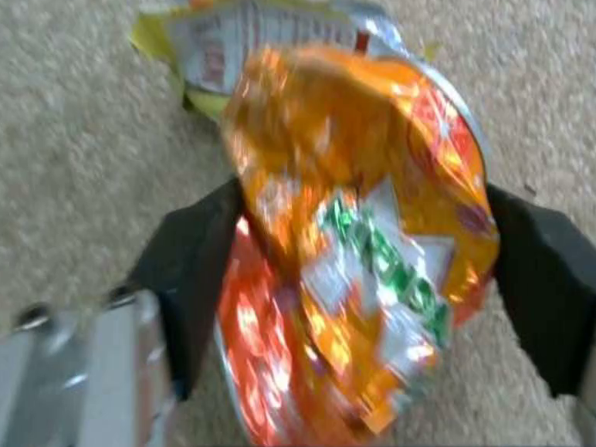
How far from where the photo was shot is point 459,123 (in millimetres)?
110

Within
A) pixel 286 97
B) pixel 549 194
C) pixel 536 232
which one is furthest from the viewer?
pixel 549 194

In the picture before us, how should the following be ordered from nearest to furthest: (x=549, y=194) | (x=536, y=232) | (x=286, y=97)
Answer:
1. (x=536, y=232)
2. (x=286, y=97)
3. (x=549, y=194)

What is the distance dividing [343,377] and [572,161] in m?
0.12

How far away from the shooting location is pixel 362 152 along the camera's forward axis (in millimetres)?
112

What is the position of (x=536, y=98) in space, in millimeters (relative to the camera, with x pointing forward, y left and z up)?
(158, -108, 42)

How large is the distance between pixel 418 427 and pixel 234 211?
3.22 inches

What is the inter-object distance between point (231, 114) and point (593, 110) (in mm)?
158

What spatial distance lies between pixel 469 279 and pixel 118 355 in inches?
3.65

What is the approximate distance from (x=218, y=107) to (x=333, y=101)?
0.05 meters

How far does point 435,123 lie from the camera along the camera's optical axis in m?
0.11

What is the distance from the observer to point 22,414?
0.07m

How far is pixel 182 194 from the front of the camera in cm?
14.9

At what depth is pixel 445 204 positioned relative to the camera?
0.11 metres

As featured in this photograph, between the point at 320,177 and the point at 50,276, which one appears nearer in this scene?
the point at 320,177

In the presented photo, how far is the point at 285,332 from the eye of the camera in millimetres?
114

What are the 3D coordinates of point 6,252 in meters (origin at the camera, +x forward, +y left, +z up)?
(0.143, 0.106, -0.008)

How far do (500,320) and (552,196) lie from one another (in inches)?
1.87

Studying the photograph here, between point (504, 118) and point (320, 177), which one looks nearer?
point (320, 177)

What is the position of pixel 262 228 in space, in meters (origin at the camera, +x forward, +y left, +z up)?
(0.118, 0.011, -0.001)

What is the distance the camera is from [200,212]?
0.11m

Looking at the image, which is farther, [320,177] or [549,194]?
[549,194]

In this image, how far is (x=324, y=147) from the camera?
0.12 m
